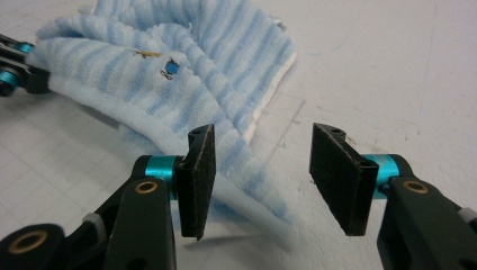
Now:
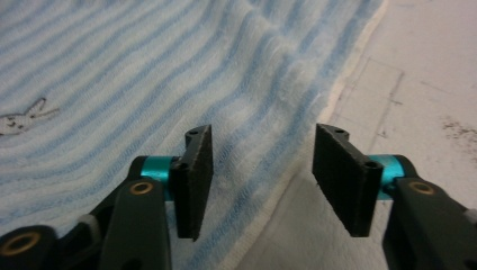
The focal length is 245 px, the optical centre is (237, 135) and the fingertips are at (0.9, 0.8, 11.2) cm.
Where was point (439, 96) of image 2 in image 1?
[328, 116]
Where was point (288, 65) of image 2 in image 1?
[223, 97]
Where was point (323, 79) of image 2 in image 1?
[247, 108]
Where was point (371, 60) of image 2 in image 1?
[282, 93]
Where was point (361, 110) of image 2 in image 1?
[269, 129]
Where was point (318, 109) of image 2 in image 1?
[243, 130]
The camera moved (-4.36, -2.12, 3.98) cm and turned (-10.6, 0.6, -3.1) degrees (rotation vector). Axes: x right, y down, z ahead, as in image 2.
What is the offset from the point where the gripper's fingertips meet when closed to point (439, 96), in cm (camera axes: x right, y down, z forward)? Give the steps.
Same point in image 1: (328, 116)
Lens distortion: small
Without the rotation = (328, 116) rotated by (10.6, -0.6, 3.1) degrees = (330, 74)
Shift in x = 330 - 439 = -109 px
Pixels from centre = 330 - 237 = 93 px
Depth = (focal length × move right - pixels from centre × move ahead) / shift = (245 × (-4.36) - 93 × 3.98) / (-109) = (-1068.2 - 370.14) / (-109) = -1438.34 / (-109) = 13.2 cm
Right of the camera = (x - centre x) × depth / focal length = (439 - 237) × 13.2 / 245 = 10.9 cm
Down from the camera = (y - centre y) × depth / focal length = (96 - 135) × 13.2 / 245 = -2.1 cm
Offset = (right, down, depth) - fingertips = (10.9, -2.1, 13.2) - (0.9, 0.8, 11.2) = (10.0, -2.9, 2.0) cm
Between the fingers? no
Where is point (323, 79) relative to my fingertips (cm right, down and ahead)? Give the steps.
Same point in image 1: (247, 108)
Lens distortion: small
Without the rotation = (247, 108) rotated by (10.6, -0.6, 3.1) degrees = (248, 61)
Shift in x = 248 - 323 = -75 px
Pixels from centre = 248 - 237 = 11 px
Depth = (focal length × move right - pixels from centre × move ahead) / shift = (245 × (-4.36) - 11 × 3.98) / (-75) = (-1068.2 - 43.78) / (-75) = -1111.98 / (-75) = 14.8 cm
Right of the camera = (x - centre x) × depth / focal length = (323 - 237) × 14.8 / 245 = 5.2 cm
Down from the camera = (y - centre y) × depth / focal length = (79 - 135) × 14.8 / 245 = -3.4 cm
Offset = (right, down, depth) - fingertips = (5.2, -3.4, 14.8) - (0.9, 0.8, 11.2) = (4.3, -4.2, 3.6) cm
Between the fingers? no
